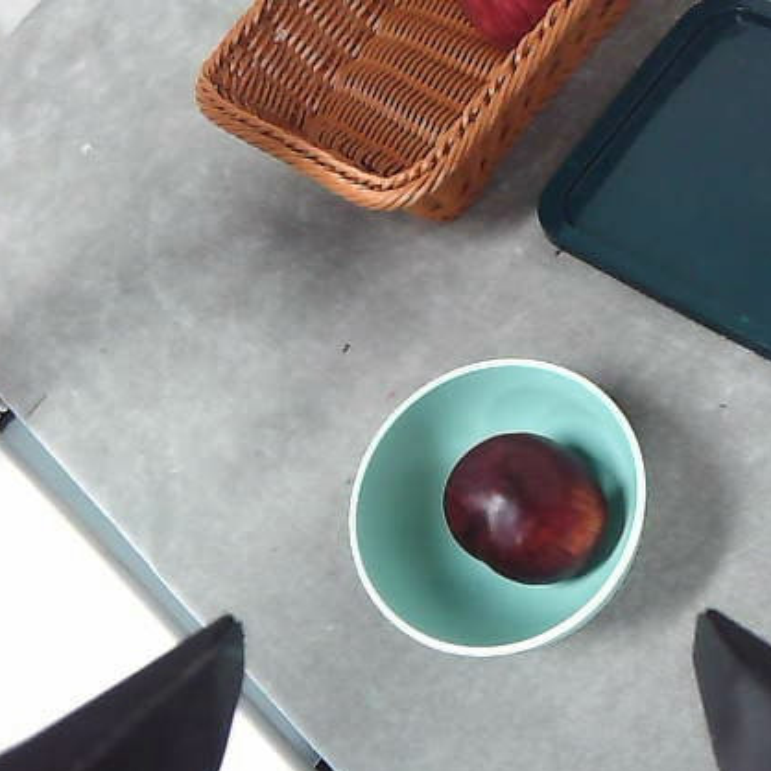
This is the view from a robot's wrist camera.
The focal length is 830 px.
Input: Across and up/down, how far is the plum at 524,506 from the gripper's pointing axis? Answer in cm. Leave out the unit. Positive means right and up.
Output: 2.1, -6.4
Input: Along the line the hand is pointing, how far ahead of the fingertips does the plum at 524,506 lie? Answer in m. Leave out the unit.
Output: 0.177
